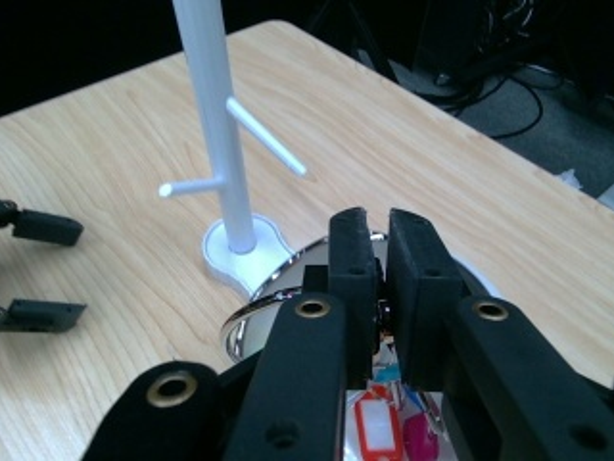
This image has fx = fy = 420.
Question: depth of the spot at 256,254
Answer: 31.0 cm

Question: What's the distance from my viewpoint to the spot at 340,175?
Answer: 37.9 cm

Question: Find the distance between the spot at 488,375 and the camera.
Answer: 5.7 cm

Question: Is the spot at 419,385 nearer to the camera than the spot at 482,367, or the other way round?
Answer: the spot at 482,367

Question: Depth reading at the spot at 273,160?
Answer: 39.4 cm

